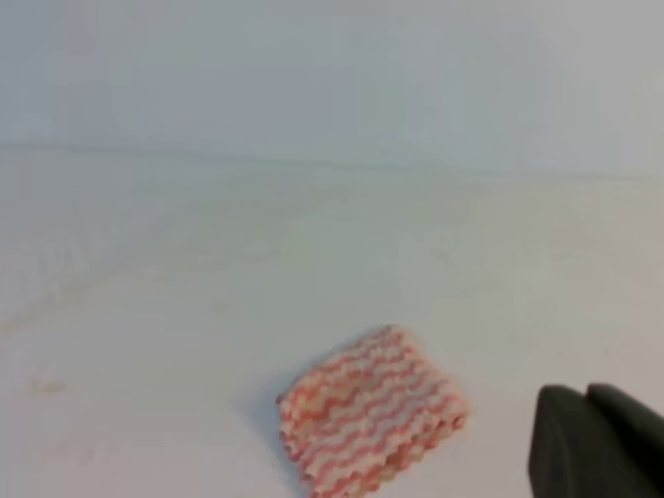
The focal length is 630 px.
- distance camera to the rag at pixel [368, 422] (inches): 15.1
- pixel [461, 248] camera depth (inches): 19.7
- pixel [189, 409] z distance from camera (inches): 16.1
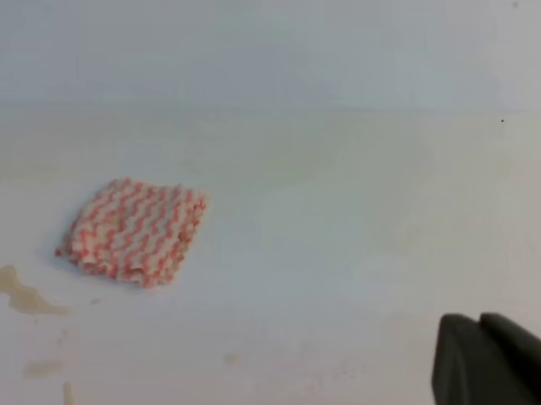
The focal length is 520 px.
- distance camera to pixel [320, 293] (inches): 13.9
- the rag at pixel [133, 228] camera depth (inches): 15.3
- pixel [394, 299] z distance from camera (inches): 13.9
